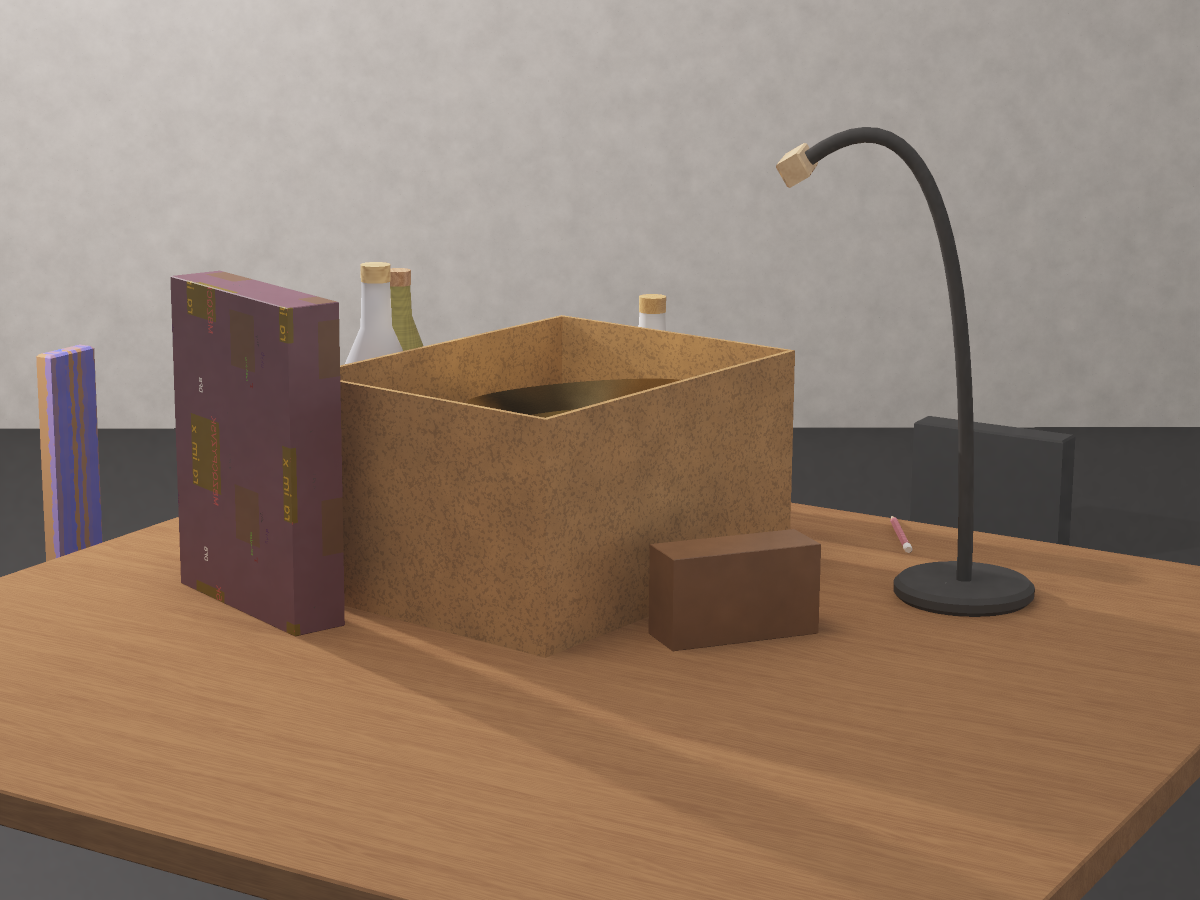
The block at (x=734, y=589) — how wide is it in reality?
approximately 0.3 ft

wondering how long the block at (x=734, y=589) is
approximately 0.5 ft

